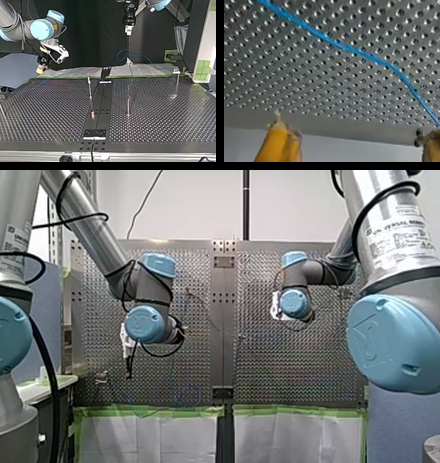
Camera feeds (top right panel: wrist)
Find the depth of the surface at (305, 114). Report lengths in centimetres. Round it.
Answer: Around 57 centimetres.
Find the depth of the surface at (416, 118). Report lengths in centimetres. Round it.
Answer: Around 53 centimetres.
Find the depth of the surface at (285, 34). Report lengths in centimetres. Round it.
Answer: Around 44 centimetres.
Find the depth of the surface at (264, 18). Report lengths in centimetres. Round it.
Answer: Around 43 centimetres.
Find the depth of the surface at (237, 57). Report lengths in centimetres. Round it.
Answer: Around 49 centimetres.
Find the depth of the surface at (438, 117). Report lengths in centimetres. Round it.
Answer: Around 52 centimetres.
